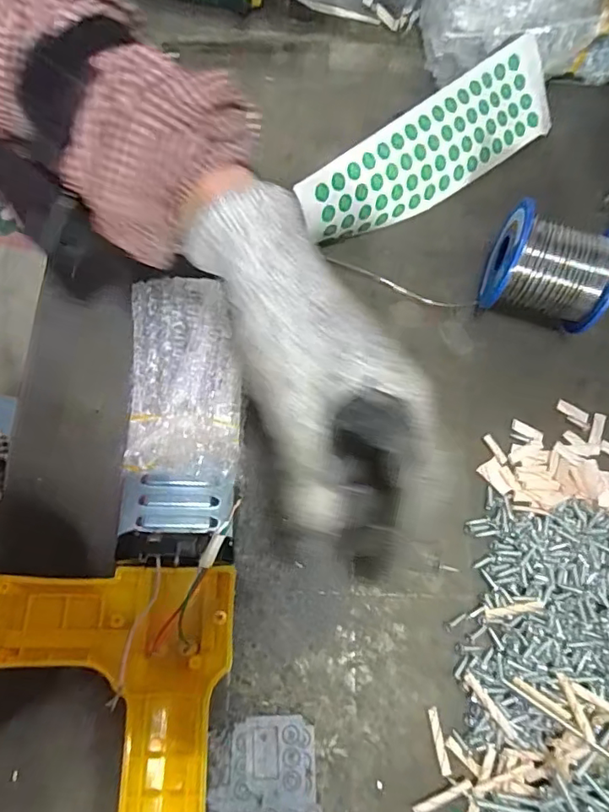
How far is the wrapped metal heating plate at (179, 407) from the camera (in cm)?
29.8
